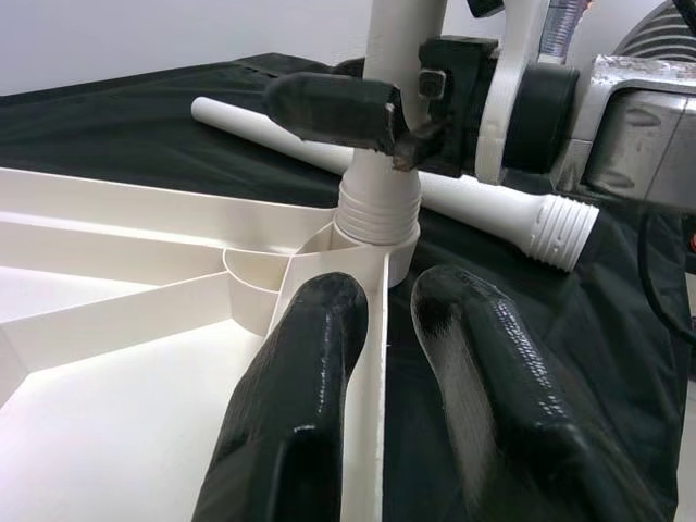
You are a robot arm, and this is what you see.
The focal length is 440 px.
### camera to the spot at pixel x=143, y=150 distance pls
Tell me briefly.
Approximately 399 mm.

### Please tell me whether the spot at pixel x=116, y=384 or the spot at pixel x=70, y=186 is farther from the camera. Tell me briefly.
It would be the spot at pixel x=70, y=186.

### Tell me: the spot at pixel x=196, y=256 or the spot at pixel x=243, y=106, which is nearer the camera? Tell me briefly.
The spot at pixel x=196, y=256 is closer to the camera.

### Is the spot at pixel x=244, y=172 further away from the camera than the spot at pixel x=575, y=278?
yep

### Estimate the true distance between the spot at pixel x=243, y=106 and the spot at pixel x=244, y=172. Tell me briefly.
That's roughly 192 mm.

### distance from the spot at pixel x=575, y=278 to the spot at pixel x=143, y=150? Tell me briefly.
376 mm or so.

